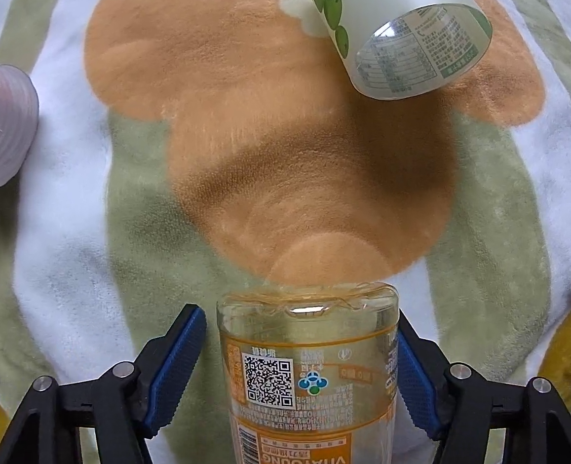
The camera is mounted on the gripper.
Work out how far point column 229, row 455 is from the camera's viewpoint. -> about 0.118 meters
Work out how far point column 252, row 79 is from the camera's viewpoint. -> about 0.126 meters
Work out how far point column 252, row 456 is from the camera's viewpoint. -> about 0.070 meters
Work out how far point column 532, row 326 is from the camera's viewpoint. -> about 0.112 meters
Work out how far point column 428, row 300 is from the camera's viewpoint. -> about 0.120 meters
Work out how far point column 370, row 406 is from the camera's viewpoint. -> about 0.070 meters
